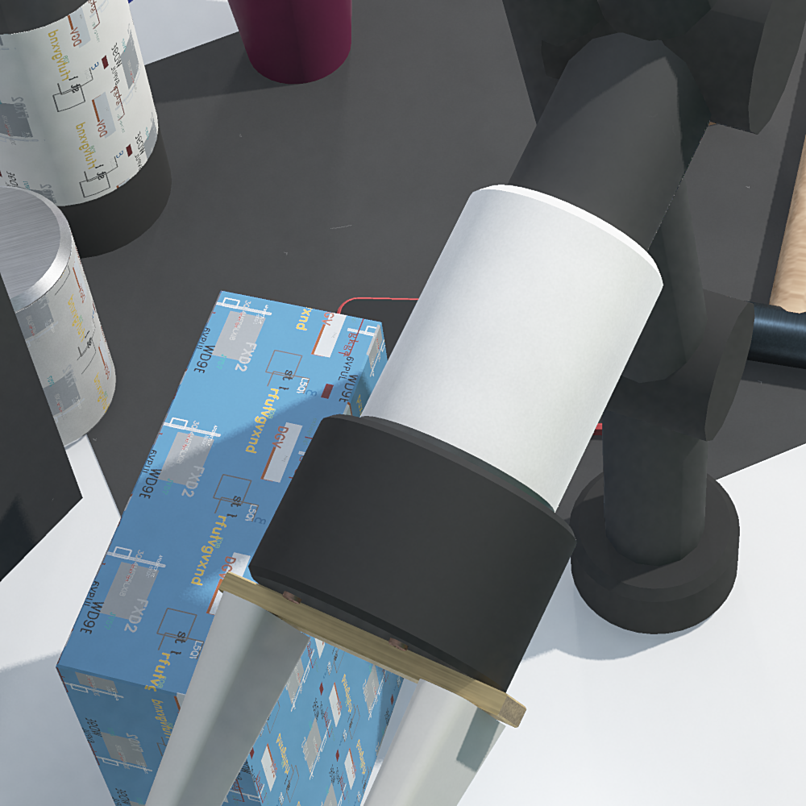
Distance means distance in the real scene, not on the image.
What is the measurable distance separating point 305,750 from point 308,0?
0.430 metres

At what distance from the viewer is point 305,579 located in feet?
1.858

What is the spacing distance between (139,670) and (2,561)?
0.605 feet

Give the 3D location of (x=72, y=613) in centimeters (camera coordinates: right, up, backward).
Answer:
(-14.5, -9.2, -100.3)

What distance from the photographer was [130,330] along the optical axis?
1090mm

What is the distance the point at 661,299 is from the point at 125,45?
0.365 m

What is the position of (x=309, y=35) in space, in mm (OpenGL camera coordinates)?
(-47, 183, -1140)

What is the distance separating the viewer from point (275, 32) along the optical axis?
1.136 m

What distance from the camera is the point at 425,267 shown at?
109.6cm

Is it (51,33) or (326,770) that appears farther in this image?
(51,33)

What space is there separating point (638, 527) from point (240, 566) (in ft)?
0.733

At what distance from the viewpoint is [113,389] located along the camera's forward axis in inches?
41.79

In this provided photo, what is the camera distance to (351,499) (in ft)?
1.866

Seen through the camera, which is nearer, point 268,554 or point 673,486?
point 268,554

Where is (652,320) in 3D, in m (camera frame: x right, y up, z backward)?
(0.086, 0.028, -0.787)

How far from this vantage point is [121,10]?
40.59 inches

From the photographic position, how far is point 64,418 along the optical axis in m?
1.034

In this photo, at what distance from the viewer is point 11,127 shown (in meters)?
1.043

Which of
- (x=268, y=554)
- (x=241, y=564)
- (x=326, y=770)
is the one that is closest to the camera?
(x=268, y=554)

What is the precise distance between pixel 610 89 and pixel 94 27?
0.459 metres

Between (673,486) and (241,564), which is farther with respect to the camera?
(673,486)

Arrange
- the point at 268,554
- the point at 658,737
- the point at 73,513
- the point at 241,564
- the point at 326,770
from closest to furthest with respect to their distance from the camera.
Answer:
the point at 268,554 → the point at 241,564 → the point at 326,770 → the point at 658,737 → the point at 73,513

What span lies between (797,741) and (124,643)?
0.321 meters
